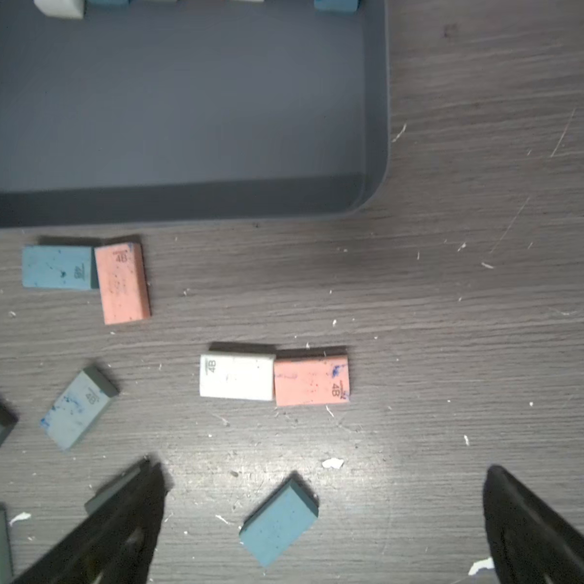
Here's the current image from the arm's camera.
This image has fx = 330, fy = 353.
end effector tip to the light blue eraser at pixel (84, 400) distance (metres):
0.191
the teal eraser at pixel (55, 266) forward distance from tips along the tool axis (metres):
0.124
gripper line to the teal eraser at pixel (55, 266), vertical (wrist cam) (metres; positive means up):
0.011
the teal eraser at pixel (55, 266) L/R of the fingertips:
left
